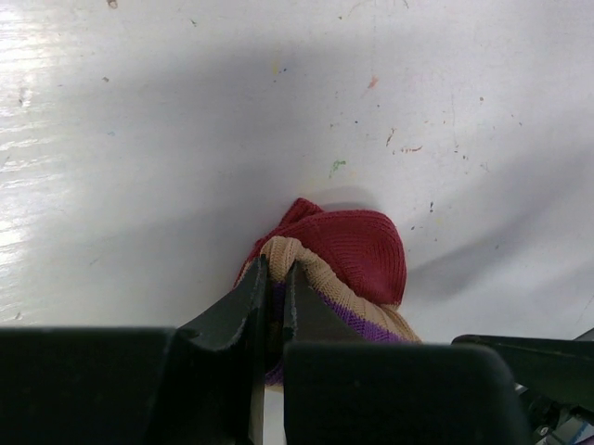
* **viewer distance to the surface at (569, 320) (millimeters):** 328
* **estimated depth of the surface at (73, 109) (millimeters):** 117
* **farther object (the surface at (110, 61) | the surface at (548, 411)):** surface at (548, 411)
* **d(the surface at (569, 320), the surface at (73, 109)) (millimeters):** 405
